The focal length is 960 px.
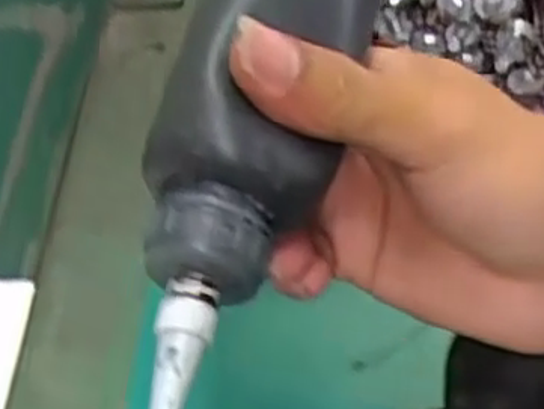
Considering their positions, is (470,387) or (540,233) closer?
(540,233)

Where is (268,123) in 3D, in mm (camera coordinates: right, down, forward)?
(-1, -19, 233)

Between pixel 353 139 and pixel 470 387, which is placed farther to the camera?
pixel 470 387

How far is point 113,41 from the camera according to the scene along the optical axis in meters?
0.506

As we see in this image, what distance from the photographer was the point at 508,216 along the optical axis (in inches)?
9.46

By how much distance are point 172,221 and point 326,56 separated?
2.17 inches

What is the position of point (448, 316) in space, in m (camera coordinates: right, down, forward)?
(0.051, 0.032, 0.276)

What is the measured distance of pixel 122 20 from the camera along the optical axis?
1.691 ft

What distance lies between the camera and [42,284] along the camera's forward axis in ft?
1.355

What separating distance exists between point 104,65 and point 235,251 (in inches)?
11.60

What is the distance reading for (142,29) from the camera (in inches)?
19.97

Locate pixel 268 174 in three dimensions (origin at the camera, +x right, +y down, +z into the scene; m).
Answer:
(-0.001, -0.007, 0.226)

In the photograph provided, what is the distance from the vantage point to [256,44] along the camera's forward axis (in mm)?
224

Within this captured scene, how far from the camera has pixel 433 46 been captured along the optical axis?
419 mm

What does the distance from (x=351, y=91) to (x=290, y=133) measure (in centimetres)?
1.8

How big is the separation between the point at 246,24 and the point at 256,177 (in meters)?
0.035

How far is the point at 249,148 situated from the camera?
8.84 inches

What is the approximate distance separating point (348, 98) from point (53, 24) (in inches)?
13.73

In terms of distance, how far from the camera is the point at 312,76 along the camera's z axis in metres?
0.230

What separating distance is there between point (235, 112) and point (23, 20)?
359mm
